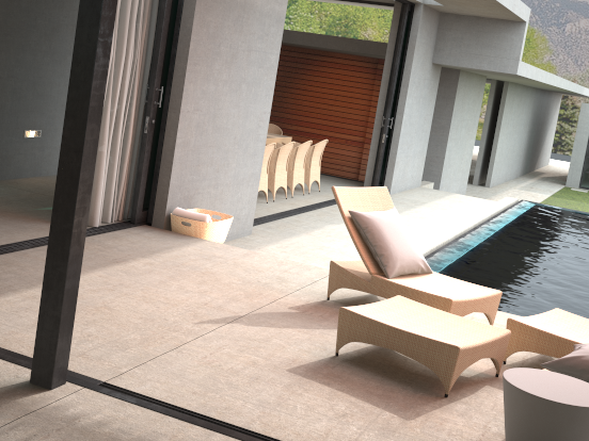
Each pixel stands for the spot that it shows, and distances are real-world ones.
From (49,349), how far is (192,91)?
15.1ft

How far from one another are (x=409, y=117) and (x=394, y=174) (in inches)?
41.2

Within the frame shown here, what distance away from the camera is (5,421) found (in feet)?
12.8

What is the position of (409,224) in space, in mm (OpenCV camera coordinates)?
(1584, 42, 13391)

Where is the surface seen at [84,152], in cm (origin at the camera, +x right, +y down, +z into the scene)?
(-94, -30, 415)

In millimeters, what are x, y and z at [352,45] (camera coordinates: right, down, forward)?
(1090, -3303, 17740)

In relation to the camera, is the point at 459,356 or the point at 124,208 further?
the point at 124,208

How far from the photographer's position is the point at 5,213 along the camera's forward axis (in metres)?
8.00

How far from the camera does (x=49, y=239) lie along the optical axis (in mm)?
4245

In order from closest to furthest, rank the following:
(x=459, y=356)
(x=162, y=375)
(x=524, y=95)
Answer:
(x=162, y=375), (x=459, y=356), (x=524, y=95)

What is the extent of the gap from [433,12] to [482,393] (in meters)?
12.1

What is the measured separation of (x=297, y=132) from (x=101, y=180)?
13746mm

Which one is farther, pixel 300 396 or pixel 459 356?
pixel 459 356

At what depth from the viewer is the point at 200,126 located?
8.85 m

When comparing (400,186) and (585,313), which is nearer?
(585,313)

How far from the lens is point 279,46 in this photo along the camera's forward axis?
33.7 ft

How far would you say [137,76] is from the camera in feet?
27.0

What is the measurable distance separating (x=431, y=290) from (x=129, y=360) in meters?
2.47

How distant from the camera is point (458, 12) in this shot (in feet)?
54.4

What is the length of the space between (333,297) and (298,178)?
7.05 m

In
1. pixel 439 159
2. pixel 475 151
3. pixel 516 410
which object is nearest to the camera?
pixel 516 410

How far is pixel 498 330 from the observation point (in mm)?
5776

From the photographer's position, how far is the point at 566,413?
4275 millimetres
